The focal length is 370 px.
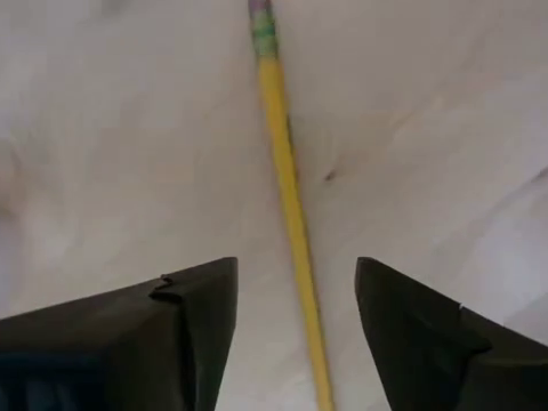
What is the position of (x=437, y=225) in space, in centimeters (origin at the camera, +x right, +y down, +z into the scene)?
(6.3, 0.8, 14.7)

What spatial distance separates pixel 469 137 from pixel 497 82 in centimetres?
2.0

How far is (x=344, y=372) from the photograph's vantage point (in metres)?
0.166

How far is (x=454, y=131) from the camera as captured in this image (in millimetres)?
135

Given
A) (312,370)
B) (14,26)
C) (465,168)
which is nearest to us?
(14,26)

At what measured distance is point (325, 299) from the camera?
15.3 centimetres

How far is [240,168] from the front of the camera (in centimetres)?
13.3

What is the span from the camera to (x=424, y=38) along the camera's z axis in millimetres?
124

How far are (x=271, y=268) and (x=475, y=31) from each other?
0.355ft

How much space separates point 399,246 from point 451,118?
51mm

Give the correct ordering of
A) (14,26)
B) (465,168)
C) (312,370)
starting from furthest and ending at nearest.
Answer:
(312,370)
(465,168)
(14,26)

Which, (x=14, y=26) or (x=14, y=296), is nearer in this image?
(x=14, y=26)

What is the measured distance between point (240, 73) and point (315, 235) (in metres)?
0.065

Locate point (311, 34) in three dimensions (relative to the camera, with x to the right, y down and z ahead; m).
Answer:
(0.012, -0.055, 0.121)

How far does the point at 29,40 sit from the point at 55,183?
4.7cm

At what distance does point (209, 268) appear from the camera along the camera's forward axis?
0.299 ft

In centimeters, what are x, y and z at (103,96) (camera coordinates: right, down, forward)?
(-5.7, -3.7, 12.1)

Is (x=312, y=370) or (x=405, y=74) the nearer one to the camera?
(x=405, y=74)

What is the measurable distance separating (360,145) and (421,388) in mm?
84

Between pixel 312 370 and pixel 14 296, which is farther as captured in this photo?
pixel 312 370

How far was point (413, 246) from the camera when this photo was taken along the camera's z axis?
0.487 ft

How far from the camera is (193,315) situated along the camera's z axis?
6.6cm

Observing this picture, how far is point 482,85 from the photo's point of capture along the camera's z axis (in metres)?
0.131
